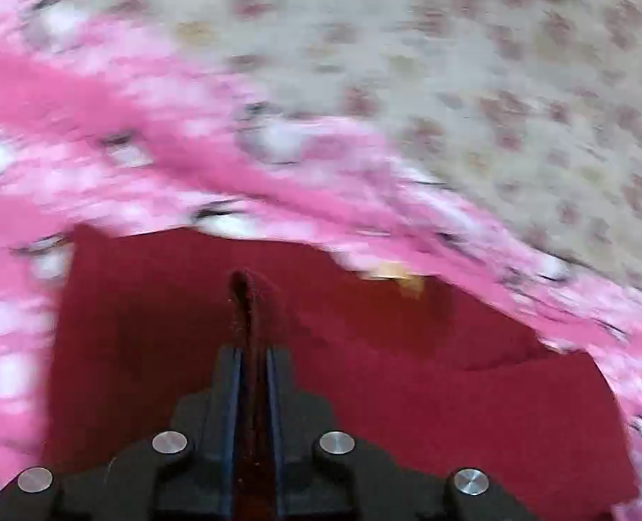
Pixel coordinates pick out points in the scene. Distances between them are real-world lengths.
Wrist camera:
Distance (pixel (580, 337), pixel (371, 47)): 0.372 meters
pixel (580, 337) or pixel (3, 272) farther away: pixel (580, 337)
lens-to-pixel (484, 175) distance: 0.366 meters
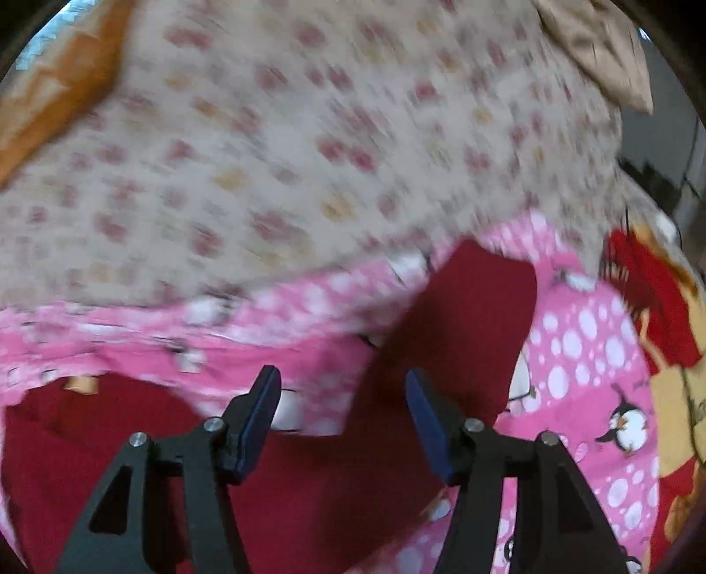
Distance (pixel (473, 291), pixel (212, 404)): 0.236 meters
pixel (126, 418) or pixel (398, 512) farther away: pixel (126, 418)
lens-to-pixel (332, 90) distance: 0.193 meters
